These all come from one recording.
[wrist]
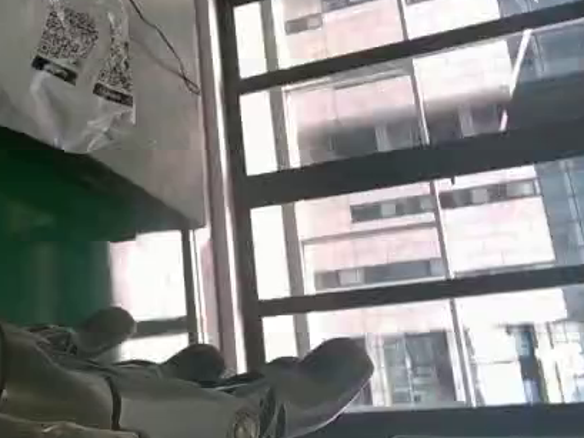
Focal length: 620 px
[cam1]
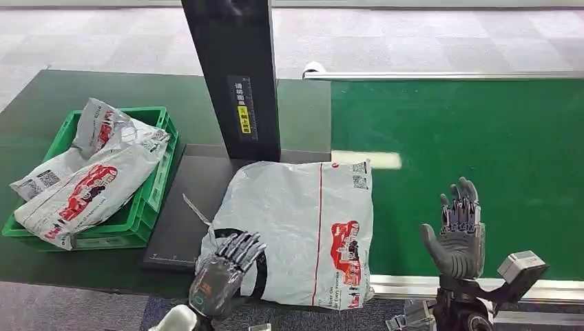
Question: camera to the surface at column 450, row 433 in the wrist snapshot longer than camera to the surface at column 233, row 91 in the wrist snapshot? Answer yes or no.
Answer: no

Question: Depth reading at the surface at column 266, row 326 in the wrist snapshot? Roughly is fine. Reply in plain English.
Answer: Maybe 3.1m.

